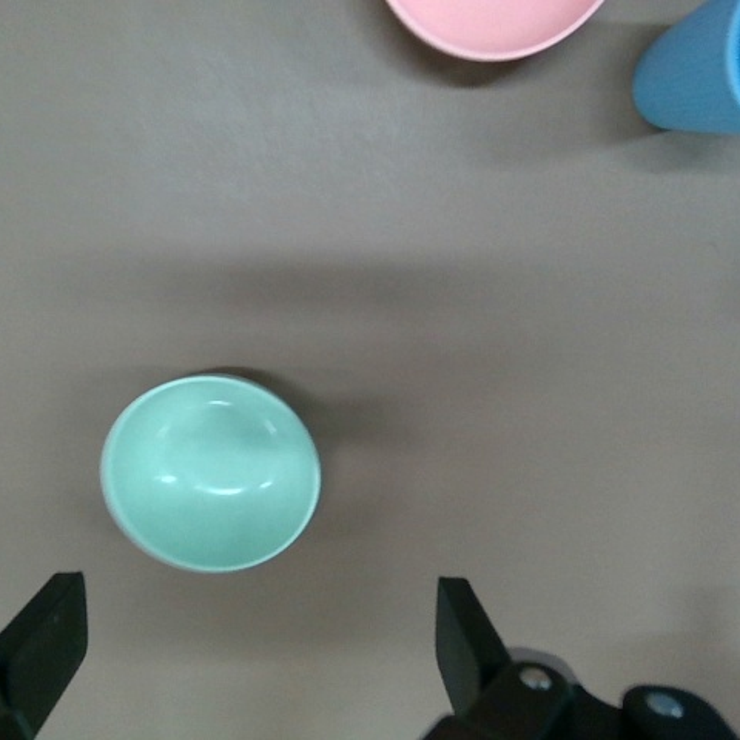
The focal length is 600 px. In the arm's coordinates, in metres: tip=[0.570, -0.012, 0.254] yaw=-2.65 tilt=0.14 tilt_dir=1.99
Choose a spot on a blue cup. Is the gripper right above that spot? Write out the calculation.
Blue cup: at (719, 70)
Spot straight below the gripper: (289, 364)
Offset right in the picture ≈ 0.201 m
Offset up in the picture ≈ 0.162 m
Picture right, in the arm's axes = (cos(yaw), sin(yaw)) = (cos(-2.65), sin(-2.65)) = (-0.882, -0.472)
Picture up, in the arm's axes = (-sin(yaw), cos(yaw)) = (0.472, -0.882)
Move = offset right × picture right + offset up × picture up = 0.201 × (-0.882, -0.472) + 0.162 × (0.472, -0.882) = (-0.101, -0.238) m
Target = tip + move = (0.570, -0.012) + (-0.101, -0.238) = (0.469, -0.250) m
Distance to move = √((-0.101)² + (-0.238)²) = 0.259 m
Lined up (within 0.02 m)? 0.259 ≥ 0.02, so no
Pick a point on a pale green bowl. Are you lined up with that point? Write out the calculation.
Pale green bowl: at (213, 472)
Spot straight below the gripper: (289, 364)
Offset right in the picture ≈ -0.054 m
Offset up in the picture ≈ -0.076 m
Picture right, in the arm's axes = (cos(yaw), sin(yaw)) = (cos(-2.65), sin(-2.65)) = (-0.882, -0.472)
Picture up, in the arm's axes = (-sin(yaw), cos(yaw)) = (0.472, -0.882)
Move = offset right × picture right + offset up × picture up = -0.054 × (-0.882, -0.472) + (-0.076) × (0.472, -0.882) = (0.012, 0.093) m
Target = tip + move = (0.570, -0.012) + (0.012, 0.093) = (0.582, 0.081) m
Distance to move = √(0.012² + 0.093²) = 0.094 m
Lined up (within 0.02 m)? 0.094 ≥ 0.02, so no
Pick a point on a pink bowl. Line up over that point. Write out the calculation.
Pink bowl: at (495, 23)
Spot straight below the gripper: (289, 364)
Offset right in the picture ≈ 0.118 m
Offset up in the picture ≈ 0.202 m
Picture right, in the arm's axes = (cos(yaw), sin(yaw)) = (cos(-2.65), sin(-2.65)) = (-0.882, -0.472)
Picture up, in the arm's axes = (-sin(yaw), cos(yaw)) = (0.472, -0.882)
Move = offset right × picture right + offset up × picture up = 0.118 × (-0.882, -0.472) + 0.202 × (0.472, -0.882) = (-0.009, -0.234) m
Target = tip + move = (0.570, -0.012) + (-0.009, -0.234) = (0.561, -0.246) m
Distance to move = √((-0.009)² + (-0.234)²) = 0.234 m
Already lined up (within 0.02 m)? 0.234 ≥ 0.02, so no
